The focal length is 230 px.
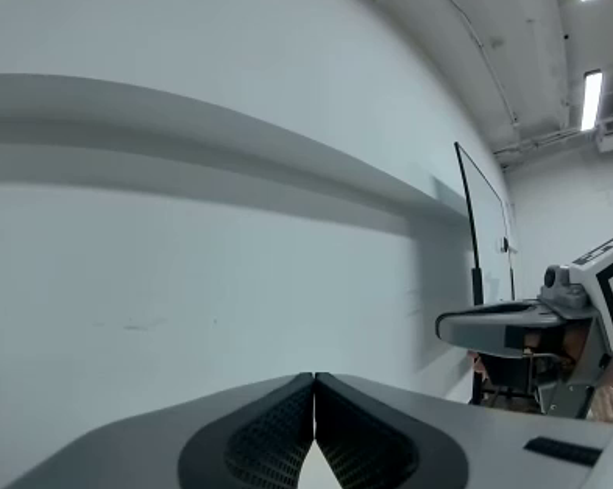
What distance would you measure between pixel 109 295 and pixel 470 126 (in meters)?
3.224

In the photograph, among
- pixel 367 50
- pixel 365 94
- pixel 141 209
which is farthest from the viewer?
pixel 367 50

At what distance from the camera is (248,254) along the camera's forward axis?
0.574 metres

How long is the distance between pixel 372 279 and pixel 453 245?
3.189ft

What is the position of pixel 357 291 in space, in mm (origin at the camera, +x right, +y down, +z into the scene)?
(179, 165, 794)

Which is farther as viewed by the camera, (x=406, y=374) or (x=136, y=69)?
(x=406, y=374)

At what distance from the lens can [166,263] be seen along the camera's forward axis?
1.491 ft

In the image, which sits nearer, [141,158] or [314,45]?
[141,158]

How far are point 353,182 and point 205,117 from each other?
537 mm

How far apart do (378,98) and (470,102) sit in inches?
99.77

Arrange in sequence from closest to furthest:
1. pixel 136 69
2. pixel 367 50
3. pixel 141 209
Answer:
pixel 136 69
pixel 141 209
pixel 367 50

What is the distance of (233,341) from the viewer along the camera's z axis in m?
0.514

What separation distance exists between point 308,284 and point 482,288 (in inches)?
28.35

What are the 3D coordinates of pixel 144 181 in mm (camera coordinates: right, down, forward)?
(-349, -139, 445)

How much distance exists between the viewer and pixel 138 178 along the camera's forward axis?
43.6 centimetres

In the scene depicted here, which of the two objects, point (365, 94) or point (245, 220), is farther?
point (365, 94)

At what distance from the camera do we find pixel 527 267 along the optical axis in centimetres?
337.6

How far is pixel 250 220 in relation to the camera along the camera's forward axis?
58.8cm

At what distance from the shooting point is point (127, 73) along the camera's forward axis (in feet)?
1.001

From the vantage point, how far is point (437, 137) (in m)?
1.222

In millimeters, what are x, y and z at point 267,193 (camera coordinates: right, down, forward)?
(-106, -139, 630)

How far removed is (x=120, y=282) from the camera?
39.3 cm

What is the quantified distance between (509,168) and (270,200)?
5303mm
